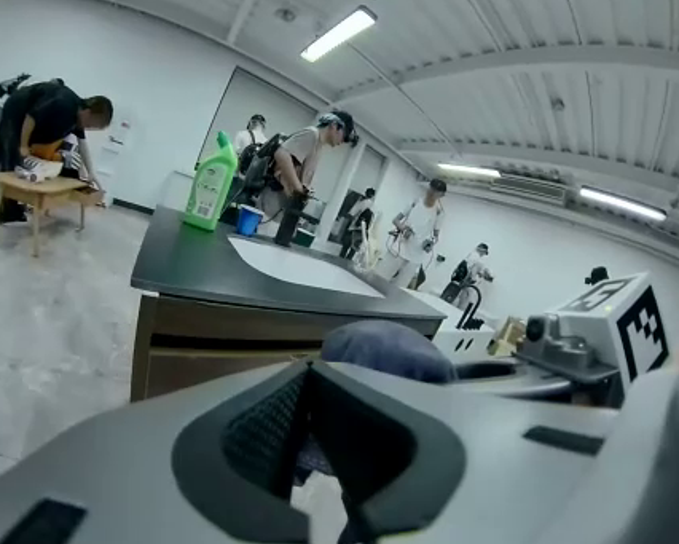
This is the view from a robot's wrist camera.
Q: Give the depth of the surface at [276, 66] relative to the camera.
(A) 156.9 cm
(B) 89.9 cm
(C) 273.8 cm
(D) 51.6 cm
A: C
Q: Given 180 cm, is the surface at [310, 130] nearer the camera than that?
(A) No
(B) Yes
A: B
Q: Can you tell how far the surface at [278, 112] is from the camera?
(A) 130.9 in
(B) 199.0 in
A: A
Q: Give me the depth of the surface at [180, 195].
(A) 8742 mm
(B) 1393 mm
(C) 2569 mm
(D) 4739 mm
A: C
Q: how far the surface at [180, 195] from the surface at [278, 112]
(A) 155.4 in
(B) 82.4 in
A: B
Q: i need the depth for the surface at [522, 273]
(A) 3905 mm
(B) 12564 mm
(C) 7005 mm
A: A
